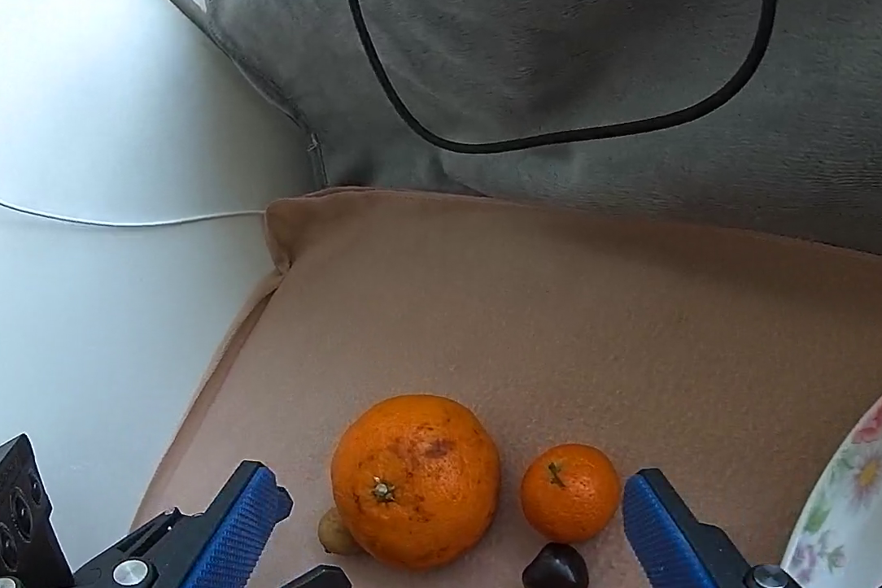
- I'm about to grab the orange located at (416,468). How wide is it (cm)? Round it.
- around 7 cm
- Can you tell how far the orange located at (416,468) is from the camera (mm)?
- around 180 mm
